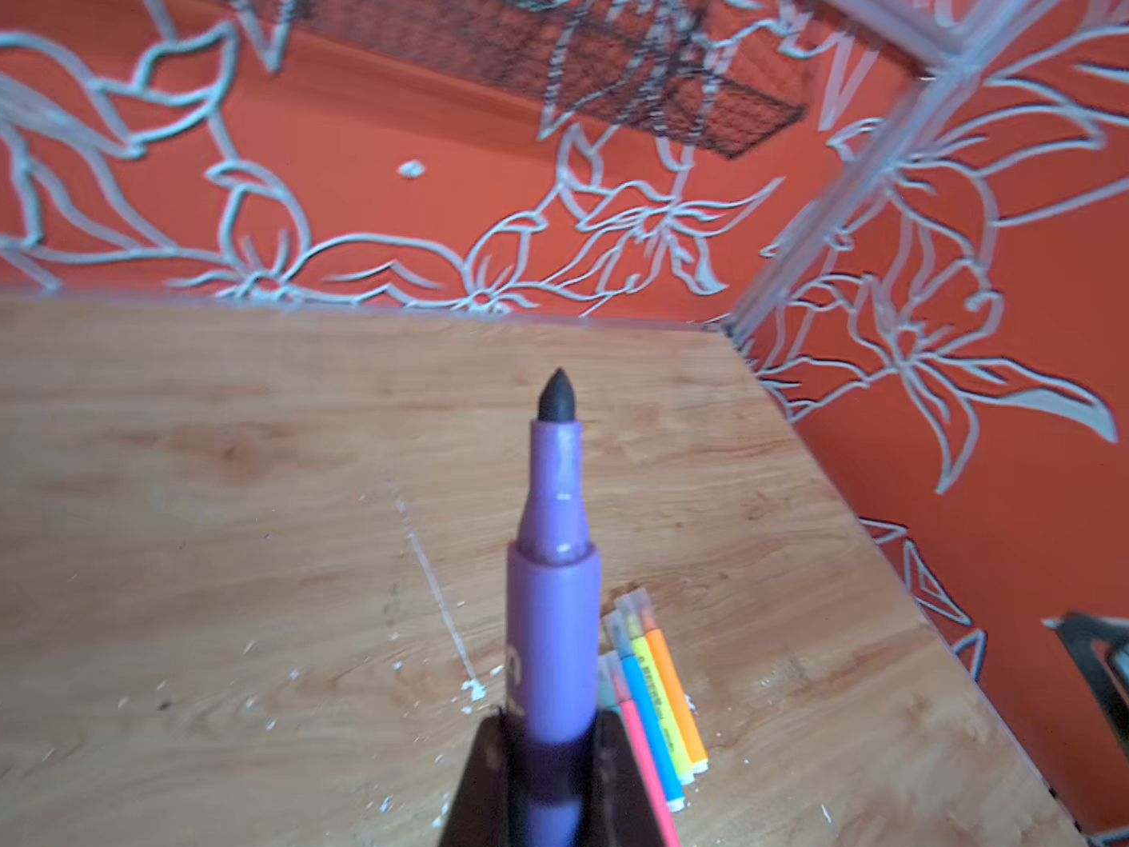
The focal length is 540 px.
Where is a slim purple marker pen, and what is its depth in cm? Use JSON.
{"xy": [562, 749], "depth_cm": 8.2}
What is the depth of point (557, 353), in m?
0.644
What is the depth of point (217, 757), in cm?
30.2
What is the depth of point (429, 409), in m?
0.515
